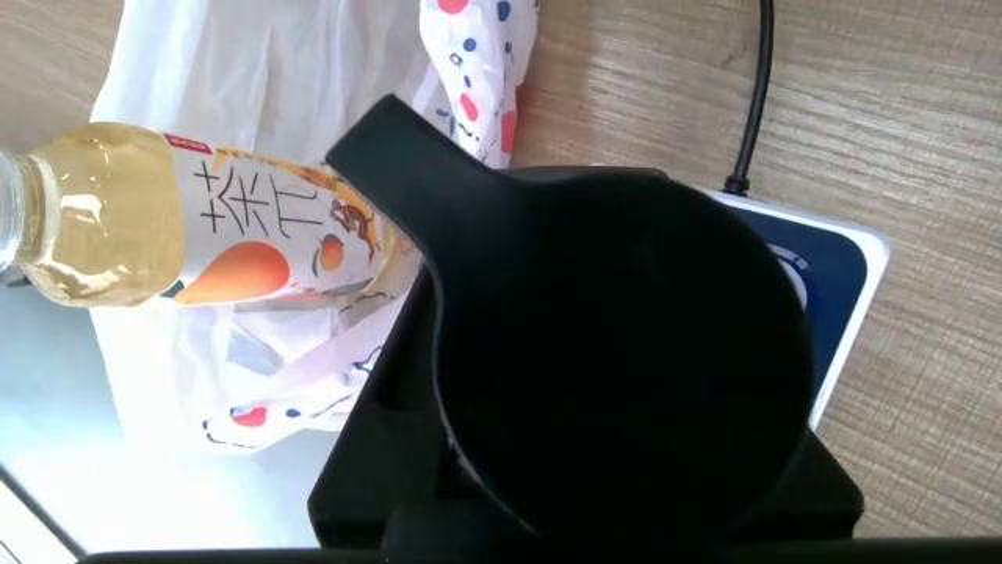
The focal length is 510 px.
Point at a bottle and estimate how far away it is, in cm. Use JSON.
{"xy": [147, 213], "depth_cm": 17.0}
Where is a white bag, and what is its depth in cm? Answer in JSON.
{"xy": [252, 75], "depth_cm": 31.3}
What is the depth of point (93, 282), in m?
0.171
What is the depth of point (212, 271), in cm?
19.0
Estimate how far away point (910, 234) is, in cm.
19.5
